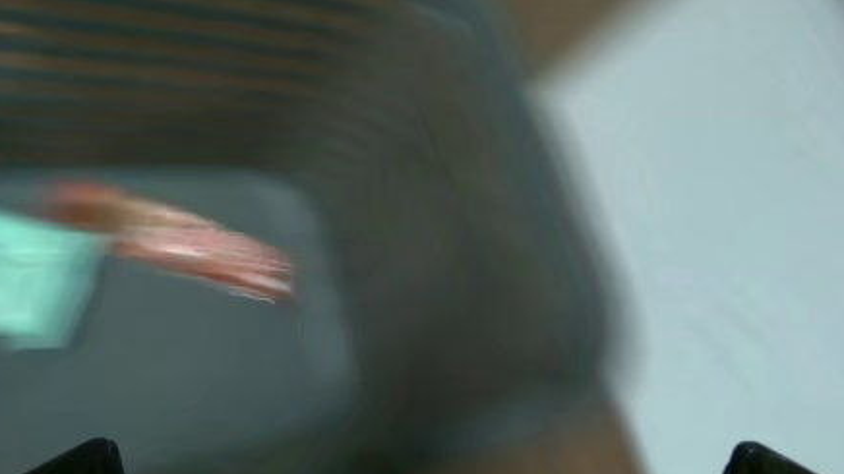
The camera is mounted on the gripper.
Input: Looking at the picture, what's the actual width of the long red snack pack at pixel (167, 237) (cm)? Number only.
Output: 4.4
Input: Before I go further, how long is the long red snack pack at pixel (167, 237) (cm)? Number only.
Output: 18.0
